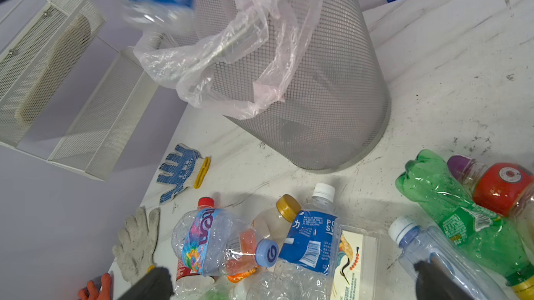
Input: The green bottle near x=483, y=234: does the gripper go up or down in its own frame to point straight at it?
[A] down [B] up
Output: A
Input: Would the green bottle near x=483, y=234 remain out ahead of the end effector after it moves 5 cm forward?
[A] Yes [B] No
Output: A
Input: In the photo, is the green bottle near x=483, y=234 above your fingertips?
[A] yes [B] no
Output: A
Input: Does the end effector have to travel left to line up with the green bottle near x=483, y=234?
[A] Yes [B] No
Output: B
